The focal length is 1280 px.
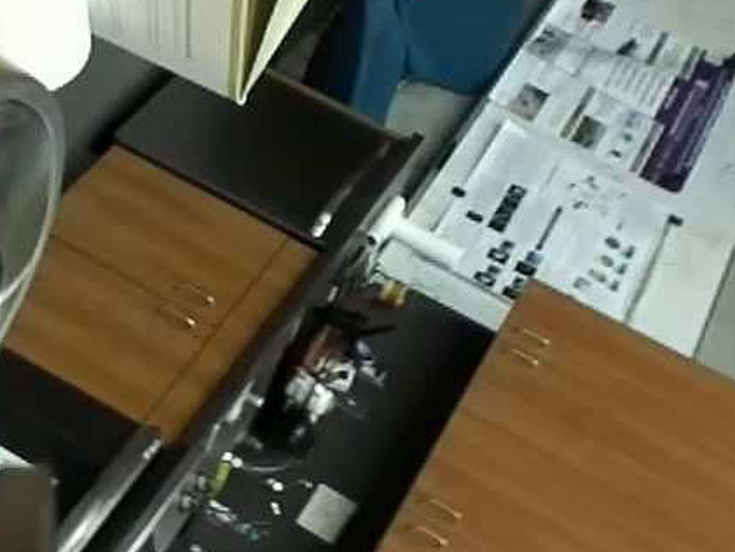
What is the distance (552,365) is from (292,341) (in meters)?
0.913

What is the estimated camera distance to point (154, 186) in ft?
14.195

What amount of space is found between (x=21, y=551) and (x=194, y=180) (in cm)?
431.8

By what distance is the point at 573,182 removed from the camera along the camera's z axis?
228.15 inches

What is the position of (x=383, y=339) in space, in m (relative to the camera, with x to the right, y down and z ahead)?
(0.050, 0.239, 4.785)

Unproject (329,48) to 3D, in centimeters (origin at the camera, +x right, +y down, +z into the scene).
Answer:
(-17.6, -95.2, 551.0)

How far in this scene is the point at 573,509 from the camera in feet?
13.779

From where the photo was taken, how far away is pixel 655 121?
6.235 m

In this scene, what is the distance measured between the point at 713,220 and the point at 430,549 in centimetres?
252.6

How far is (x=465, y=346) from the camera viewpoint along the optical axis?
15.947ft

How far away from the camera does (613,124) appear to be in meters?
6.146

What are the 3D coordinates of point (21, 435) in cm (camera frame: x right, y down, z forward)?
(-96.2, 44.3, 346.0)

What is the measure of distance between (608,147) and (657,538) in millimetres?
2299

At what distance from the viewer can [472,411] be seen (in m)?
4.352

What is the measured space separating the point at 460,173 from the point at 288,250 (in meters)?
1.565

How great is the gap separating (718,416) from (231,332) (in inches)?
68.75

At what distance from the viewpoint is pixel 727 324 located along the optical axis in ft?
17.950

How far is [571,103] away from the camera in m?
6.167
